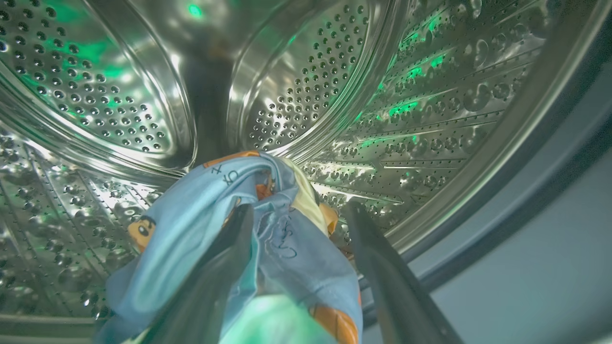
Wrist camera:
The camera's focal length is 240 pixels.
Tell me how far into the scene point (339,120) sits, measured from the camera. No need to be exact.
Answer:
Point (339,120) sits about 33 centimetres away.
